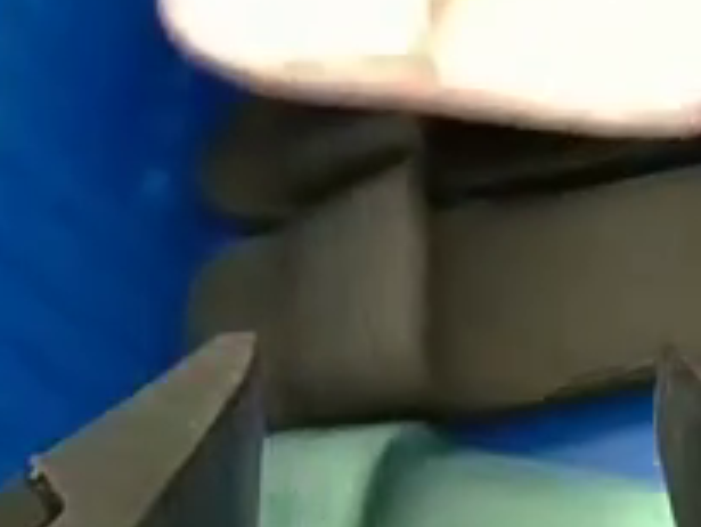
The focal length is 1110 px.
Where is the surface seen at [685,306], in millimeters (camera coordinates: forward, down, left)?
(411, 15, -124)

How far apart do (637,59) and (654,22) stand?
20 mm

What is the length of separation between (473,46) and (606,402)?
0.493ft

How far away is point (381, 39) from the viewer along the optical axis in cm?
43.4

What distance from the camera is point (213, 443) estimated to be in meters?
0.084

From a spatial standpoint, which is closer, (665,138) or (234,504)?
(234,504)

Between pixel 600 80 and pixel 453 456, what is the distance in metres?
0.158

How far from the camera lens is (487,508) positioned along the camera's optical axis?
0.408 m

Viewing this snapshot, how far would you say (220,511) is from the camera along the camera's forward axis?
8.8cm

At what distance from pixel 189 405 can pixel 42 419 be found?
382 millimetres

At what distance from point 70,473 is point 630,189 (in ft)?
1.286

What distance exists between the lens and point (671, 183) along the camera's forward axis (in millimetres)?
436

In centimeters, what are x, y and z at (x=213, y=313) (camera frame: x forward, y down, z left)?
(49.9, 2.2, 6.1)

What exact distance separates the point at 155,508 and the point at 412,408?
1.184ft

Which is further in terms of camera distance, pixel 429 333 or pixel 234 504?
pixel 429 333

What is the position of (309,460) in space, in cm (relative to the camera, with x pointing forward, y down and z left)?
(41.6, 7.2, 1.5)

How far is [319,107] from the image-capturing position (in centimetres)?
51.4

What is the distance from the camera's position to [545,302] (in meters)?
0.437

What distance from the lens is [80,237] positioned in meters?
0.479

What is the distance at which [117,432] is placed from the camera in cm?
8.4
